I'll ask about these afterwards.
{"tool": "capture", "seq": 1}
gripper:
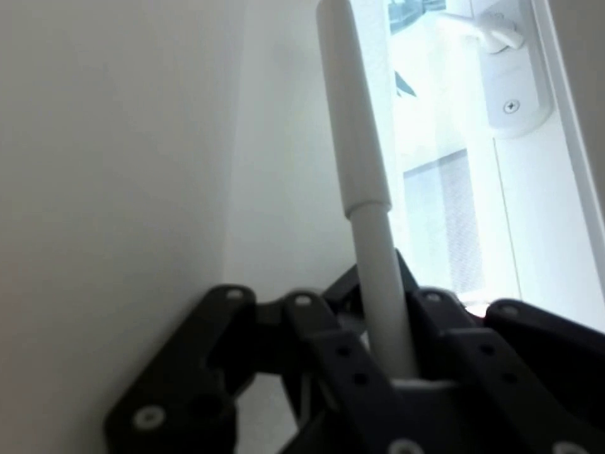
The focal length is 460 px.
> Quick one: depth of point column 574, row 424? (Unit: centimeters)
7.6
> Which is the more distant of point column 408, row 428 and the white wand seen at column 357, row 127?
white wand seen at column 357, row 127
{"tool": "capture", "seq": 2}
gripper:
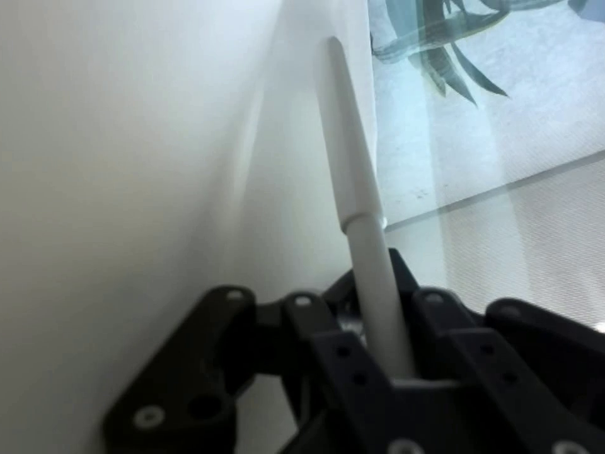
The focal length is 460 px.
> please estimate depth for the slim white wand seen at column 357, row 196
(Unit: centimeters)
15.3
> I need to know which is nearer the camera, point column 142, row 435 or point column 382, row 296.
point column 142, row 435
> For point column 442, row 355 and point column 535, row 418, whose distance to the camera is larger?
point column 442, row 355
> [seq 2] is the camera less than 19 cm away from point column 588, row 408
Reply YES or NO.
YES
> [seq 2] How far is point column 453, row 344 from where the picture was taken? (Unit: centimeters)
10.1
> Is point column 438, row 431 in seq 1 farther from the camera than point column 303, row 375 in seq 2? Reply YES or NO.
NO
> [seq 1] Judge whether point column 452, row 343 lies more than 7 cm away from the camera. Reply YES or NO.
YES
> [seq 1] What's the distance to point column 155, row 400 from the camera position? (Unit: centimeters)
8.8
